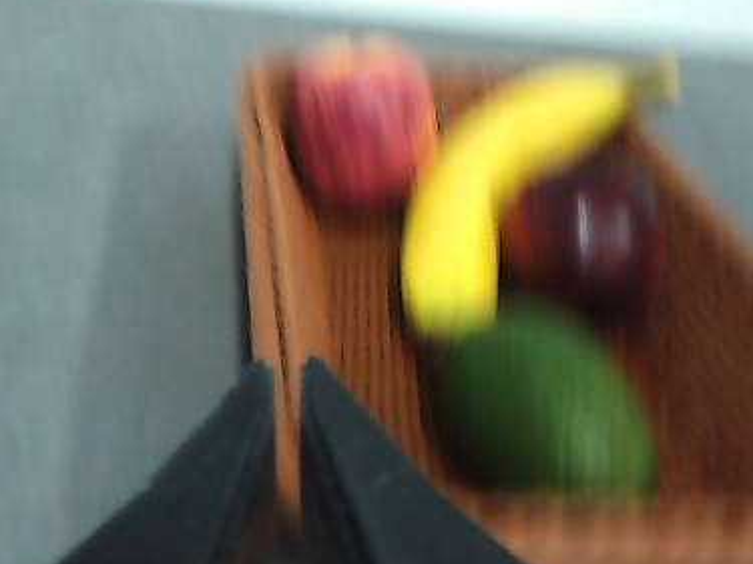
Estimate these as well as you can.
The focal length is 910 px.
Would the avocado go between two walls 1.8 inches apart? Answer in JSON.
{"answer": false}
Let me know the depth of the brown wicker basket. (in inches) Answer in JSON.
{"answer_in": 12.3}
